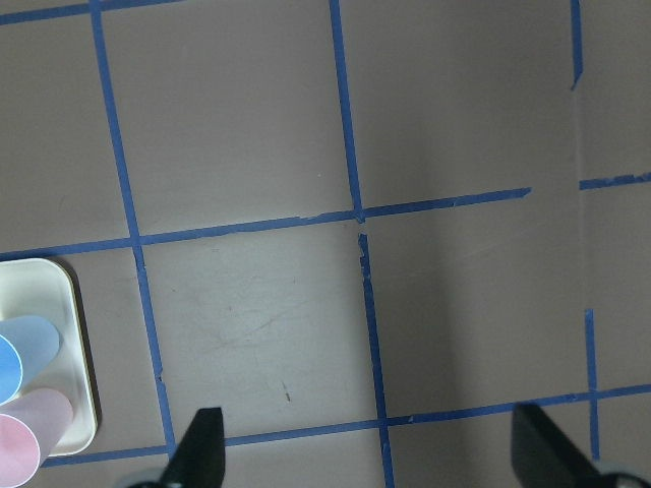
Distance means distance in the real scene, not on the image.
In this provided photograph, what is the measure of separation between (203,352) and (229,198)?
172mm

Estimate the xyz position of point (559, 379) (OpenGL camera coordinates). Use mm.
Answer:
(261, -151, -532)

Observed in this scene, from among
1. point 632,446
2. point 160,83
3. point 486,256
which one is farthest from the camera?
point 632,446

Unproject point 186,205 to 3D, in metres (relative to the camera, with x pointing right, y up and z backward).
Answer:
(-0.149, 0.042, -0.496)

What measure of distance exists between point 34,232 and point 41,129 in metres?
0.107

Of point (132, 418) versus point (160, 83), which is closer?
point (160, 83)

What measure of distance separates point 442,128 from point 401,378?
0.276 meters

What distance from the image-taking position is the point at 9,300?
1.653ft

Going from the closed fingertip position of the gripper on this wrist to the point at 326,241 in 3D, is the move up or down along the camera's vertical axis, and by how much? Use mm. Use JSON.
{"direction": "up", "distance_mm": 62}

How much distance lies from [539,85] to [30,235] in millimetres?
555

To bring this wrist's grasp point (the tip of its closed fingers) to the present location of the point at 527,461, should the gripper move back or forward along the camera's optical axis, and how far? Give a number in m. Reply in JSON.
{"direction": "back", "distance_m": 0.026}

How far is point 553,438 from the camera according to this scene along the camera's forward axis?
4.79 inches

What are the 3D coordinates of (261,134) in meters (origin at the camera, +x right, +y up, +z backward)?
(-0.068, 0.115, -0.487)

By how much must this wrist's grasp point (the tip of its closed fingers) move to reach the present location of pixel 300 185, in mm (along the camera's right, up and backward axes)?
(-41, 121, -335)

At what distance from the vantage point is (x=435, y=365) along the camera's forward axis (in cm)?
52.6

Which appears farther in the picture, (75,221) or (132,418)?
(132,418)

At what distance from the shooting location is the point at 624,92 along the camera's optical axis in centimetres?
48.8

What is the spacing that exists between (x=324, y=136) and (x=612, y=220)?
0.322 meters

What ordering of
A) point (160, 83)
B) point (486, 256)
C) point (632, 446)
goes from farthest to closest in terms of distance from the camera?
1. point (632, 446)
2. point (486, 256)
3. point (160, 83)

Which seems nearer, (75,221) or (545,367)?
(75,221)

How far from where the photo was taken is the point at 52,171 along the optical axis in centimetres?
48.9

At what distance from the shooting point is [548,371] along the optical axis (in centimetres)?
53.0

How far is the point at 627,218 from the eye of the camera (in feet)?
1.664

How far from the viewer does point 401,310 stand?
1.696ft

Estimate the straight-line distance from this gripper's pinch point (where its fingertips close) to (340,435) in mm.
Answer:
408

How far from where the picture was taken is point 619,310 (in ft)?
1.711

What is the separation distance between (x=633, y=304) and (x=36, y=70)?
2.227 ft
